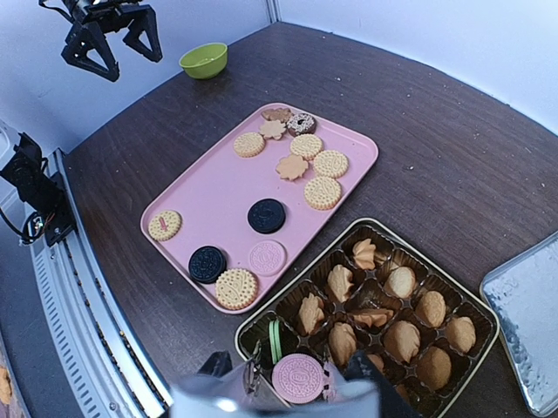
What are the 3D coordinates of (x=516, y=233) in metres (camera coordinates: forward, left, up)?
(0.300, -0.302, -0.035)

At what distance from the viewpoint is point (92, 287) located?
35.1 cm

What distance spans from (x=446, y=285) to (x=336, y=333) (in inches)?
4.38

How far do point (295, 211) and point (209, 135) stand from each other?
22.5cm

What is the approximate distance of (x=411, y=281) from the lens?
261 millimetres

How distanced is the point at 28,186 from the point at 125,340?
31.1cm

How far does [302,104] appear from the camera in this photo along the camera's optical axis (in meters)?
0.497

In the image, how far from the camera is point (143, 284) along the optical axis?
0.345 meters

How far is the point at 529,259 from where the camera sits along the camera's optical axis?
0.274 metres

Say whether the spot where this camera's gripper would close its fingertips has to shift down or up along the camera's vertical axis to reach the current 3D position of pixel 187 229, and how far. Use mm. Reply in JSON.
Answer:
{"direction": "up", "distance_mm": 24}

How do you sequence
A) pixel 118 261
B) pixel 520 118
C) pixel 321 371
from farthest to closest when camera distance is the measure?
pixel 520 118 > pixel 118 261 > pixel 321 371

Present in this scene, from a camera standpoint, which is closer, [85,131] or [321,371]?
[321,371]

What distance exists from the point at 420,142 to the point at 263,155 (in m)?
0.239

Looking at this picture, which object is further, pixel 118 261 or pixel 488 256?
pixel 118 261

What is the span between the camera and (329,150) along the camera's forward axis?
40.6 centimetres

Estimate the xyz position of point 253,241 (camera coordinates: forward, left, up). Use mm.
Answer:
(354, 36, -42)

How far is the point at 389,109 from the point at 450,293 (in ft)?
1.097

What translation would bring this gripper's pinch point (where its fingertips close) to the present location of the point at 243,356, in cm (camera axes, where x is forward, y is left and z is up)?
(14.2, 3.6, -7.6)

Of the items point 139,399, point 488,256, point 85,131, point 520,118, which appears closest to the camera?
point 139,399

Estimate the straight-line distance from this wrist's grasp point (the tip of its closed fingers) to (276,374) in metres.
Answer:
0.148

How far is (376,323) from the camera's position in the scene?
0.240 meters

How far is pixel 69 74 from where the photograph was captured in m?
0.507

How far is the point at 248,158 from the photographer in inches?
17.07

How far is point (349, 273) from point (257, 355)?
0.114 metres

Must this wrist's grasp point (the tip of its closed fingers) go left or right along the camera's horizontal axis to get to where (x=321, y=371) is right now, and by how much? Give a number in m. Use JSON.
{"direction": "right", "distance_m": 0.030}

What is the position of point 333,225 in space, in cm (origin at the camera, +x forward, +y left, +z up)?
(35.3, -6.0, -2.2)

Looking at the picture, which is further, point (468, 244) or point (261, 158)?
point (261, 158)
